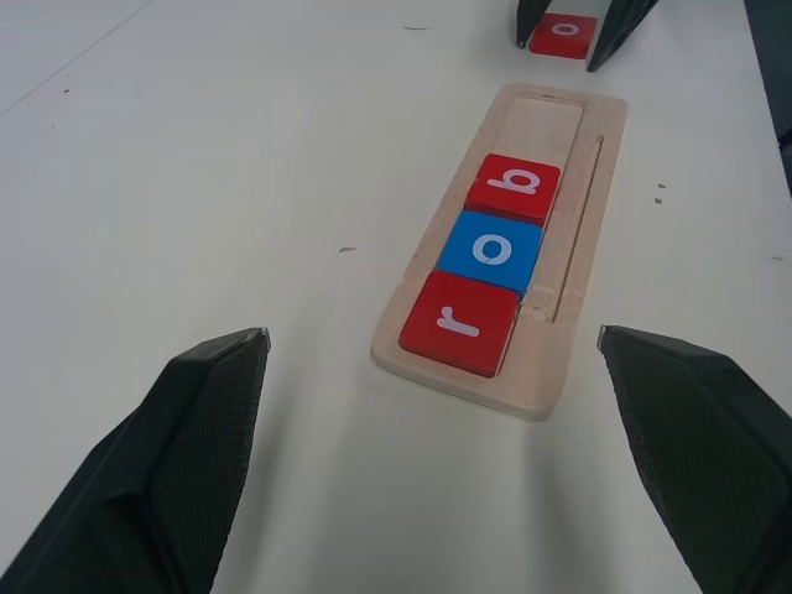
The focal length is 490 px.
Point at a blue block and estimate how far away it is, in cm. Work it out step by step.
Pixel: (493, 250)
Edges: (450, 235), (534, 263)
Size in pixels = √((534 - 450)² + (263 - 235)²) = 89 px
Real size ≈ 3.1 cm
Depth = focal length × real size / size in pixels = 490 × 3.1 / 89 = 17.1 cm
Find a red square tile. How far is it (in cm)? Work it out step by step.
Pixel: (460, 321)
Edges: (413, 306), (507, 337)
Size in pixels = √((507 - 413)² + (337 - 306)²) = 99 px
Real size ≈ 3.1 cm
Depth = focal length × real size / size in pixels = 490 × 3.1 / 99 = 15.3 cm
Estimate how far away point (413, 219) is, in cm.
20.5
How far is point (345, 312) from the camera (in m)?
0.18
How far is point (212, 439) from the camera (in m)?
0.07
